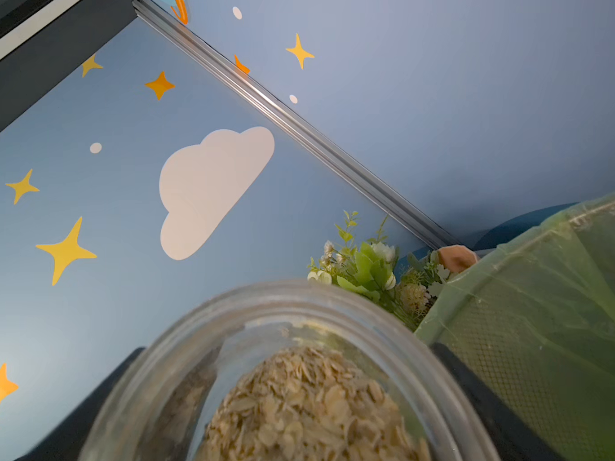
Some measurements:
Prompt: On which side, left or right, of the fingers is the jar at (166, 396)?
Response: The jar at (166, 396)? left.

